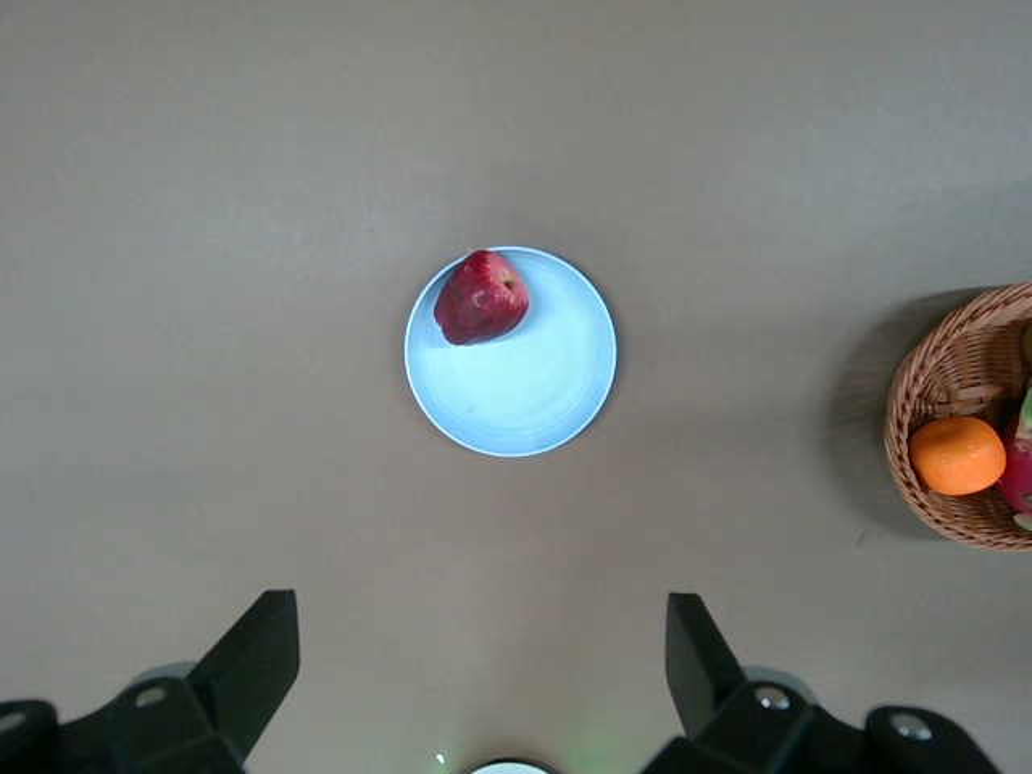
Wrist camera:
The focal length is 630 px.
### With x increasing rightward, is the step dx from the image centre to the orange fruit at (958,458) positive?
yes

### If a robot sorting these two by position mixed up its rule and ordered them left-to-right instead of right-to-left, which comes first, the orange fruit at (958,458) or the apple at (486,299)?
the apple

